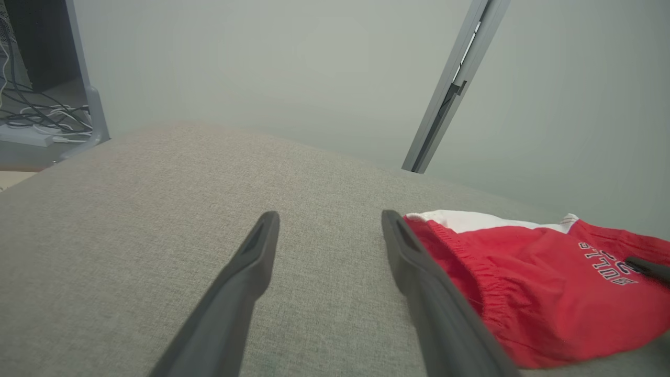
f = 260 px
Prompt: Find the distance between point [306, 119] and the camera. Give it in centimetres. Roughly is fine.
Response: 70 centimetres

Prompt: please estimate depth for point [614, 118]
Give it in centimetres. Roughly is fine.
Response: 59 centimetres

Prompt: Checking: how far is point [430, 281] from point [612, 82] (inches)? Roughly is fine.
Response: 33 inches

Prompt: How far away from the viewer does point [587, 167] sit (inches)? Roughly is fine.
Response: 26 inches

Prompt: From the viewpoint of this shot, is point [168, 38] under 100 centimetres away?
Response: yes

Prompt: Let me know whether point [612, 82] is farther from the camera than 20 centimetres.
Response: yes

